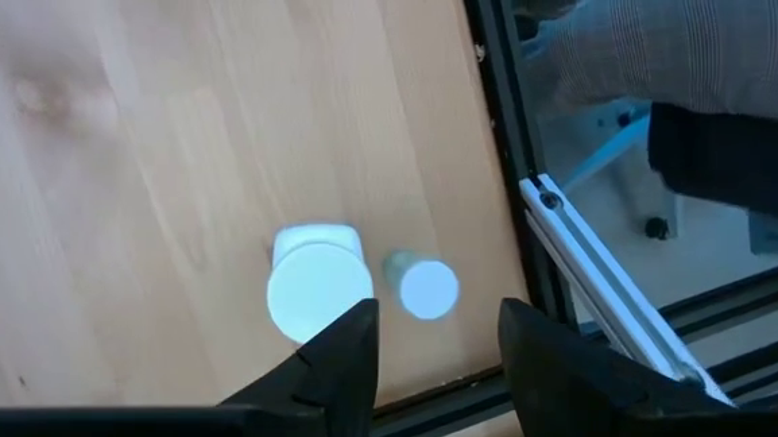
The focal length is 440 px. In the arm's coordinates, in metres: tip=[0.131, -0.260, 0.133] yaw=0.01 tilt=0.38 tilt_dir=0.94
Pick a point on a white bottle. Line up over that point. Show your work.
White bottle: pixel (321, 282)
Spot straight below the gripper: (358, 268)
Gap right in the image ≈ -0.026 m
Gap up in the image ≈ 0.003 m
Image right, in the arm's axes = (cos(yaw), sin(yaw)) = (cos(0.01), sin(0.01)) = (1.000, 0.010)
Image up, in the arm's axes = (-sin(yaw), cos(yaw)) = (-0.010, 1.000)
Move = gap right × image right + gap up × image up = -0.026 × (1.000, 0.010) + 0.003 × (-0.010, 1.000) = (-0.026, 0.003) m
New position = tip + move = (0.131, -0.260) + (-0.026, 0.003) = (0.105, -0.257) m
Distance to move = √((-0.026)² + 0.003²) = 0.026 m
Lined up before the move (within 0.02 m)? 0.026 ≥ 0.02, so no
